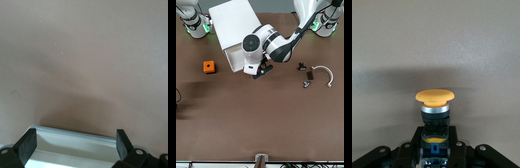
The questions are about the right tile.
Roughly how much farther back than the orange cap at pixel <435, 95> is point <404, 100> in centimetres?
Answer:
My estimate is 3.0 cm.
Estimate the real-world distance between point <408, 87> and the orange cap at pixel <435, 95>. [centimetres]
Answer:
Roughly 4.3 cm in a straight line.
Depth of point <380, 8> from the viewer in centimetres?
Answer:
It's roughly 15.5 cm from the lens.
